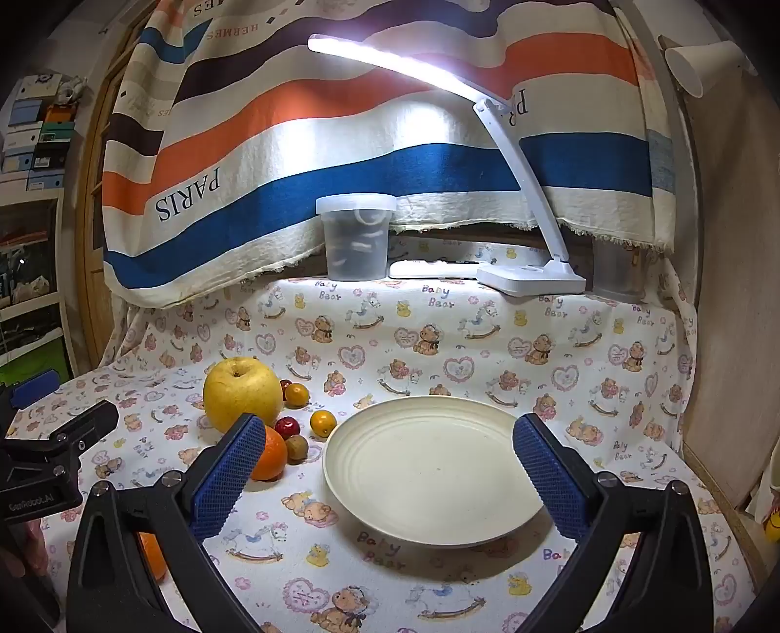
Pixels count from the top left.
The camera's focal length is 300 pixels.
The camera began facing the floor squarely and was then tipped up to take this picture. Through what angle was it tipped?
about 76 degrees
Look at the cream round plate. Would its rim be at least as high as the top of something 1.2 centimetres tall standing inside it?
yes
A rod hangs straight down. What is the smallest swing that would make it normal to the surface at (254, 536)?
about 0 degrees
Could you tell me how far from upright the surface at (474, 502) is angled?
about 88 degrees
